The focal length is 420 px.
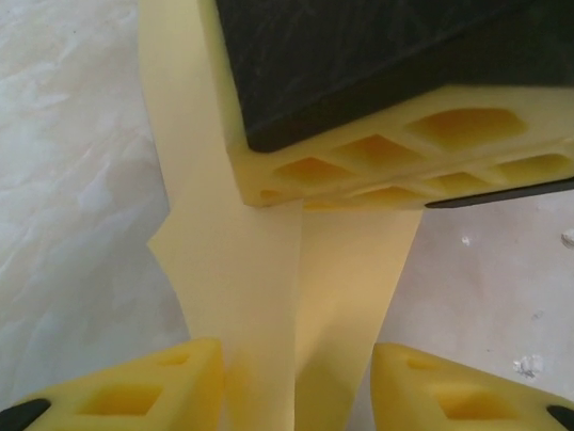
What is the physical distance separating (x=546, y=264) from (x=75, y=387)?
0.437ft

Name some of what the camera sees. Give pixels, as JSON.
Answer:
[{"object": "yellow paper sheet", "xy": [249, 269]}]

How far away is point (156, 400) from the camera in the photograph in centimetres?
6.9

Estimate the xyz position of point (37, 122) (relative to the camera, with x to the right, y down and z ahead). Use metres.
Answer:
(-0.112, -0.042, 0.188)

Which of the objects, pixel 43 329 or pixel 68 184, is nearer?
pixel 43 329

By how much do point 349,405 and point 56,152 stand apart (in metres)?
0.153

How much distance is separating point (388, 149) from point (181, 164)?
0.115 meters

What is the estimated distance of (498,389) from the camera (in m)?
0.068

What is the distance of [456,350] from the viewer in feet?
0.400

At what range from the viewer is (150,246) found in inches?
5.92

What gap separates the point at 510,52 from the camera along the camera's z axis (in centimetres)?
3.7

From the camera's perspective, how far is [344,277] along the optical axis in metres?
0.131

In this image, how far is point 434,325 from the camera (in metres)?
0.126

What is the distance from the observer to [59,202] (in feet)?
0.540

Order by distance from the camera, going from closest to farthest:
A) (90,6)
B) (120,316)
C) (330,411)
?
(330,411)
(120,316)
(90,6)

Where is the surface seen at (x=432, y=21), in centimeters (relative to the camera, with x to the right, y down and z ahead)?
(1.3, -1.8, 3.7)

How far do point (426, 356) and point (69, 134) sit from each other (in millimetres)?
169

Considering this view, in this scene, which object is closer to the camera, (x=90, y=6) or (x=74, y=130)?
(x=74, y=130)
